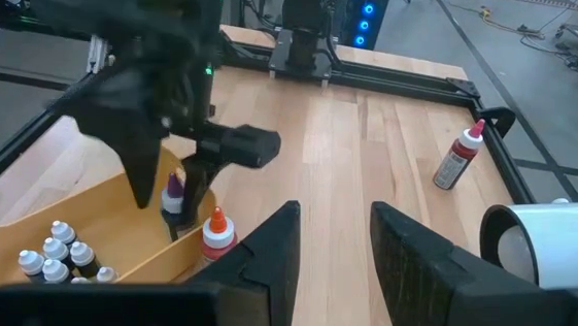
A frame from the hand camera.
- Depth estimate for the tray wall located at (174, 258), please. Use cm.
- 31.0 centimetres.
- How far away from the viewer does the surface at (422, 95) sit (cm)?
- 68.5 centimetres.
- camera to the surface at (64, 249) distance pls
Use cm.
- 32.5 centimetres.
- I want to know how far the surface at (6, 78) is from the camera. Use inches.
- 74.5 inches.
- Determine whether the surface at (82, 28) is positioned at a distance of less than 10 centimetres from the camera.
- No.
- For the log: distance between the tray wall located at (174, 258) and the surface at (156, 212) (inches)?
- 4.6 inches.
